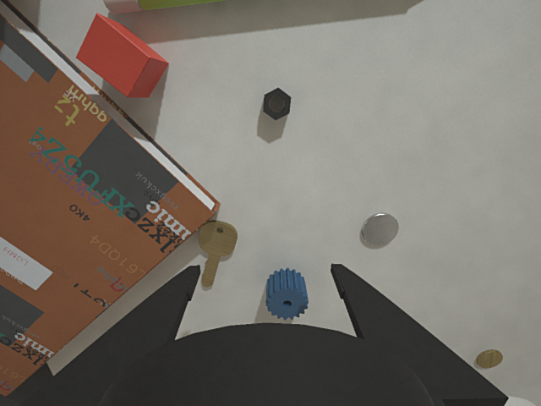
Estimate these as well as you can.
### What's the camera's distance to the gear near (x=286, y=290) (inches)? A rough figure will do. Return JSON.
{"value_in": 6}

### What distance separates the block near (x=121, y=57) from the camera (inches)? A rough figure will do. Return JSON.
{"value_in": 4}

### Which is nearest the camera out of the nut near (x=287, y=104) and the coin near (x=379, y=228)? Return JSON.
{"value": "nut"}

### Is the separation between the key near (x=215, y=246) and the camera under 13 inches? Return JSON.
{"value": true}

